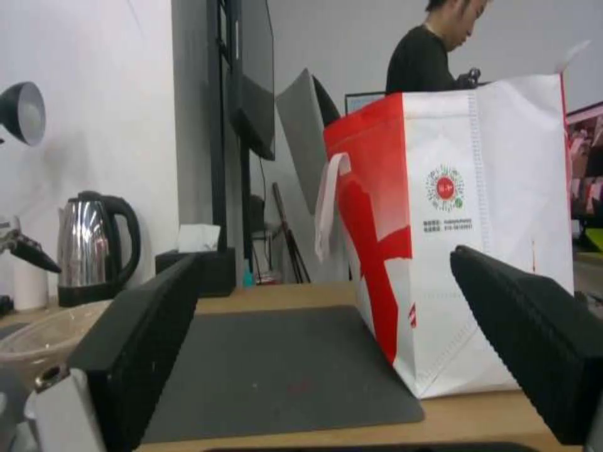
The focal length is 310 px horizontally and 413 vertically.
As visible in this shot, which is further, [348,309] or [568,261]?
[348,309]

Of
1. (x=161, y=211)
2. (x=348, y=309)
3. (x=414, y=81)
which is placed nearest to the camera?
(x=348, y=309)

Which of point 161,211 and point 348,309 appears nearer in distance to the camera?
point 348,309

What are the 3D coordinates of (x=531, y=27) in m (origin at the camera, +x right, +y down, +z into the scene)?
(2.007, -1.312, 2.648)

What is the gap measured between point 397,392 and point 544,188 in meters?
0.242

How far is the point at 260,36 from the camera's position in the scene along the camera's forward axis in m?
1.212

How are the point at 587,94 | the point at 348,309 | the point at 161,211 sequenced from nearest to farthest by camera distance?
the point at 348,309
the point at 161,211
the point at 587,94

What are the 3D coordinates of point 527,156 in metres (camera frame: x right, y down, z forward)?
(0.256, -0.060, 0.344)

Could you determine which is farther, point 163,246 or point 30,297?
point 163,246

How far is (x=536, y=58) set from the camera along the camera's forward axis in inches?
104.57

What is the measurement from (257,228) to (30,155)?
4.214 ft

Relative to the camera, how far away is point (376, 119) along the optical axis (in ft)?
1.243

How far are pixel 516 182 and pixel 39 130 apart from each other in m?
1.024

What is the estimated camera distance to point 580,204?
3.815ft

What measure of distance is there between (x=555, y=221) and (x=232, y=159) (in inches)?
46.50

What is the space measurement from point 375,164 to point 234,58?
23.93 inches

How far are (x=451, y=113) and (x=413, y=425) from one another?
0.265 meters

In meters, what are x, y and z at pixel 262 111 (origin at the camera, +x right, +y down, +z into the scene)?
(-0.159, -0.351, 1.241)

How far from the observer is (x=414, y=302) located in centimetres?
34.9

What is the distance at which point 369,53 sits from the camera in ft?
8.964

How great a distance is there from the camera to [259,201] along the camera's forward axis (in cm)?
212.7

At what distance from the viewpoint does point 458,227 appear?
34.5 cm

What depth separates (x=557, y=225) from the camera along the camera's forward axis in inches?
13.35
